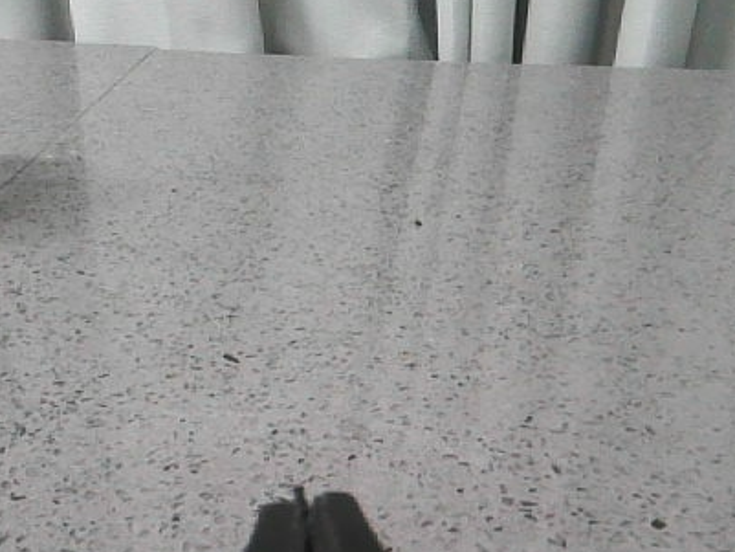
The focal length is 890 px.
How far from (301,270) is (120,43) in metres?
0.355

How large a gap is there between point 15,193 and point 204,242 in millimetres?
97

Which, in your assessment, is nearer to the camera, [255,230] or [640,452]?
[640,452]

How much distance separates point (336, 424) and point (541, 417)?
0.057 metres

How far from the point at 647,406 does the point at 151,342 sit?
0.485ft

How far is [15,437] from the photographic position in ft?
0.759

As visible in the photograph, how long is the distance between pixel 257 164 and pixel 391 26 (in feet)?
0.829

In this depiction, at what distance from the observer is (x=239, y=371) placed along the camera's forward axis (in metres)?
0.263

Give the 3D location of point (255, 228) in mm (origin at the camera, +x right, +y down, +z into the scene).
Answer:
(-44, -19, 353)

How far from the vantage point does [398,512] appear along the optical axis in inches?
8.40

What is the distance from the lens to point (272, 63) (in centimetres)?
56.8

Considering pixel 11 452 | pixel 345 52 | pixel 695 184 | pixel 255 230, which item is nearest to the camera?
pixel 11 452

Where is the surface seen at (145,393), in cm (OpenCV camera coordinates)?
(-6.3, 3.3, 25.2)

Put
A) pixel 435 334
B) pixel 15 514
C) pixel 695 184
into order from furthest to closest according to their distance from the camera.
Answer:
pixel 695 184 → pixel 435 334 → pixel 15 514

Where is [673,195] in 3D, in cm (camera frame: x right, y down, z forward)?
(13.0, -3.4, 39.6)

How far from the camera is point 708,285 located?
322mm

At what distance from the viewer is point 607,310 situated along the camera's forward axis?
0.304 m

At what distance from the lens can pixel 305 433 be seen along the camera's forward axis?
238 mm

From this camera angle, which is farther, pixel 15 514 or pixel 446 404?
pixel 446 404

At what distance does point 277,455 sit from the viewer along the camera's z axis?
23.0 centimetres

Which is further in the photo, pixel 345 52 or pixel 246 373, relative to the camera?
pixel 345 52

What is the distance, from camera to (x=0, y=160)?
1.337 ft

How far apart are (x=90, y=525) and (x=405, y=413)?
90 millimetres
